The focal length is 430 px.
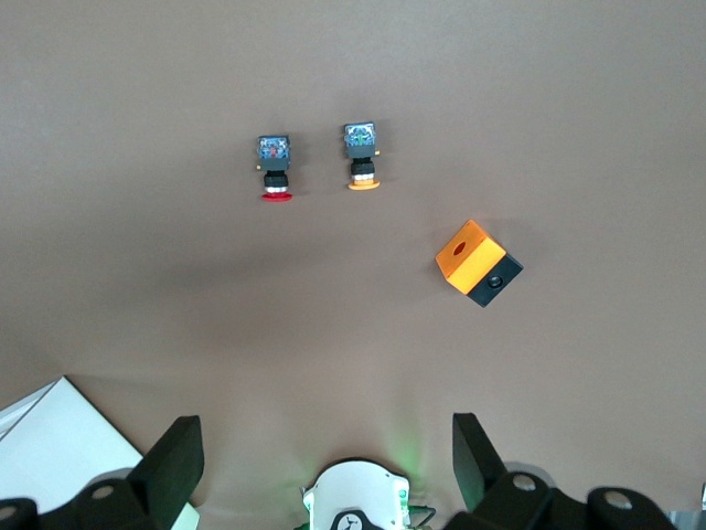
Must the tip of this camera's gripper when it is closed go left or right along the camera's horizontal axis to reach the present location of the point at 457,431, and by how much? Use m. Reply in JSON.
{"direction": "right", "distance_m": 0.047}

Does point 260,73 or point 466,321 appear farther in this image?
point 466,321

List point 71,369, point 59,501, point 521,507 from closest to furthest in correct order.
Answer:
point 521,507 < point 59,501 < point 71,369

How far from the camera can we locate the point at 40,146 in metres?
0.52

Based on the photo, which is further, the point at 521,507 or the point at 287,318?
the point at 287,318

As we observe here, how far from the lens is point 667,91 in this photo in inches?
19.94

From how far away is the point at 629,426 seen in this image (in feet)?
2.36

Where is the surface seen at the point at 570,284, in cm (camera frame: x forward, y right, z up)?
(60.8, 30.8, -2.5)

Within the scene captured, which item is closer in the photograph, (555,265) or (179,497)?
(179,497)

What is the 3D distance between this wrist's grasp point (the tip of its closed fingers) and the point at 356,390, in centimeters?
53.0

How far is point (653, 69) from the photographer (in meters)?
0.50

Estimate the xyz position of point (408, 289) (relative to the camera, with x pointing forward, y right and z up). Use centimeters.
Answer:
(60.6, 7.5, -3.3)

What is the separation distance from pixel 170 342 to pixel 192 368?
0.05 meters

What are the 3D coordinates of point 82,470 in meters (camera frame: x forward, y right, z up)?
(0.600, -0.388, -0.289)

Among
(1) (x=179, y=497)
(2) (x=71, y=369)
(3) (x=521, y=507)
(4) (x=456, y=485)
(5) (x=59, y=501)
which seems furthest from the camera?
(4) (x=456, y=485)

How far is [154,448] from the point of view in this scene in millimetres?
127

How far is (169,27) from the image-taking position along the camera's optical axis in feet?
1.54

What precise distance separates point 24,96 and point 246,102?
257mm

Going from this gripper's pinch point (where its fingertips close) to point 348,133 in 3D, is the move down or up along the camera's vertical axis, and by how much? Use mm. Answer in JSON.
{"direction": "up", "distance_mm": 215}

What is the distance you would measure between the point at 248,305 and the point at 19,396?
408 mm

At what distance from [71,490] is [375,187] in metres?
0.58

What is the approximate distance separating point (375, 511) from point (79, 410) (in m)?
0.48

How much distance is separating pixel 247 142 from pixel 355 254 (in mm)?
199

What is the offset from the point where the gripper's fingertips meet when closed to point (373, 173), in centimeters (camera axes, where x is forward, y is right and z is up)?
(35.0, 3.2, 17.1)

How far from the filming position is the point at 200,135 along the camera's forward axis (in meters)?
0.52

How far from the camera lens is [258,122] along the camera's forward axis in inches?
20.11

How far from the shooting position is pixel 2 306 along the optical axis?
1.976ft
